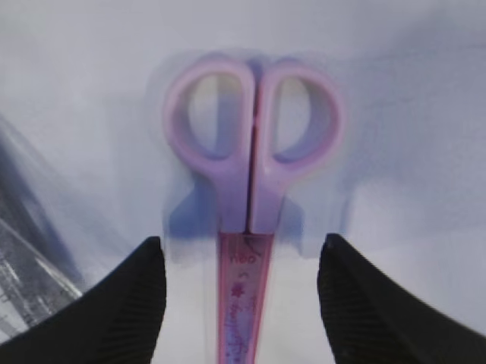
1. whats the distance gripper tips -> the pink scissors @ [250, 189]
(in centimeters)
1.9
